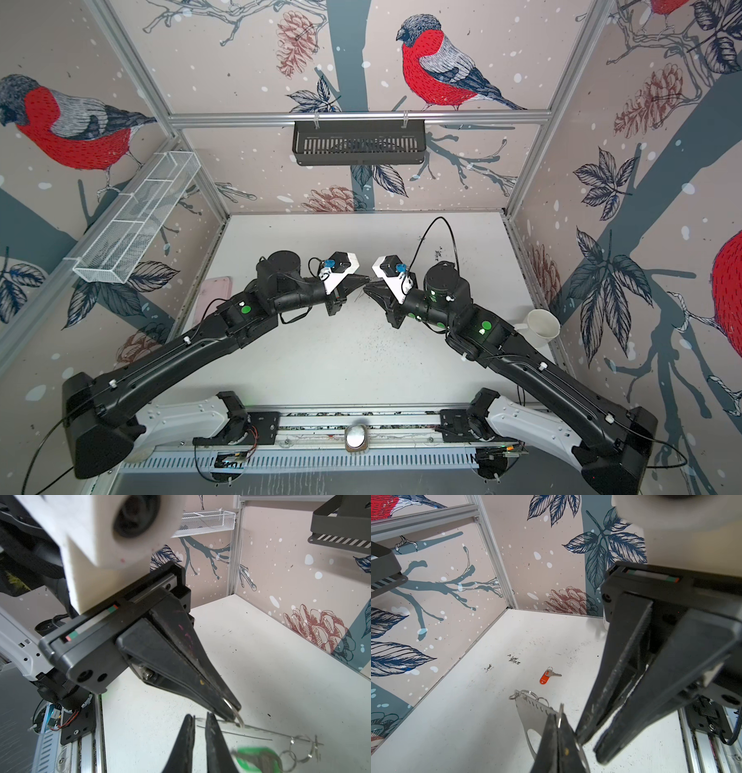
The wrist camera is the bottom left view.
**Question:** How far is the green-tagged key at pixel (x=255, y=758) displaced sideways from the gripper fingers in inches?
**Answer:** Best guess: 4.8 inches to the right.

**Question:** By how much should the gripper move forward to bring its tips level with the green-tagged key at pixel (x=255, y=758) in inches?
**Answer:** Around 4.8 inches forward.

